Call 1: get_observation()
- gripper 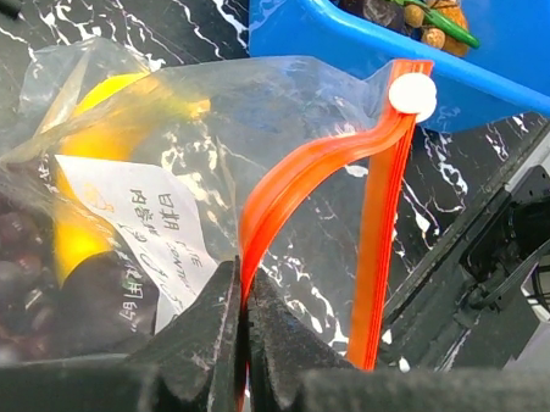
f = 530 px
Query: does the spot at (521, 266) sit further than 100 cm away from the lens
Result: Nope.
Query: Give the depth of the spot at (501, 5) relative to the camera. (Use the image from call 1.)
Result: About 55.3 cm.
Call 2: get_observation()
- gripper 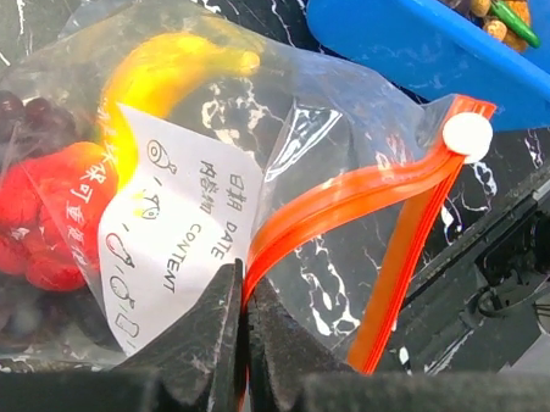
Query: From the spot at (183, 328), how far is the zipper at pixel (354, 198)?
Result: About 5.4 cm.
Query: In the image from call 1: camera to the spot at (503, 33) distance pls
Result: About 54.8 cm.
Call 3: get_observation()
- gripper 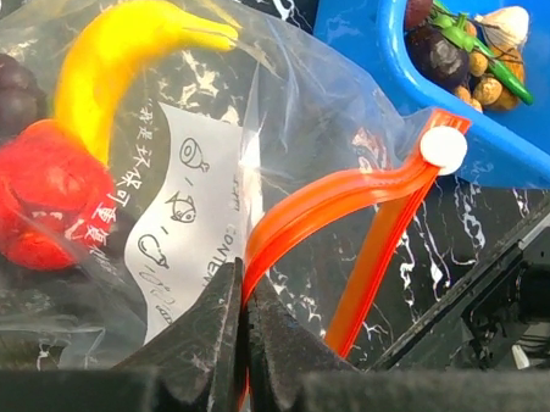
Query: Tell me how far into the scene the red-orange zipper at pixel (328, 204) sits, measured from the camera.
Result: About 13.0 cm.
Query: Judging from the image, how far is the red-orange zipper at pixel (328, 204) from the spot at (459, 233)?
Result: About 44.6 cm.
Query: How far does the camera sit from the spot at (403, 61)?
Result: About 32.0 cm.
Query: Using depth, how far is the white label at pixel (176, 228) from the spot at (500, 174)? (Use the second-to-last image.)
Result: About 49.2 cm.
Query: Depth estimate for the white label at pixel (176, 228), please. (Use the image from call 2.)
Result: About 15.3 cm.
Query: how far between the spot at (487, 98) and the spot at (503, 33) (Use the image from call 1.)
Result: About 14.1 cm.
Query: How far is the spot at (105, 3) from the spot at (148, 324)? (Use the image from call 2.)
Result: About 27.1 cm.
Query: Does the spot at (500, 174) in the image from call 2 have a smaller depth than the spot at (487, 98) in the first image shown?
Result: Nope.
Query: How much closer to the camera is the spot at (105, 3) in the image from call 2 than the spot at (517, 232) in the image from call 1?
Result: 21.0 cm.
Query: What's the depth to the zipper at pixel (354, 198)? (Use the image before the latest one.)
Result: About 12.8 cm.
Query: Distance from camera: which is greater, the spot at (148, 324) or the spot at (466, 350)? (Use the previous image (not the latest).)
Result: The spot at (466, 350).
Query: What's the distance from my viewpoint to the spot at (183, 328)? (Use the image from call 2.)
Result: About 9.6 cm.
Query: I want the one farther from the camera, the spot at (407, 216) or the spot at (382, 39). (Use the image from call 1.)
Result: The spot at (407, 216).
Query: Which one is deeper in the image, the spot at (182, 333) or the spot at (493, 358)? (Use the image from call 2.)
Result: The spot at (493, 358).
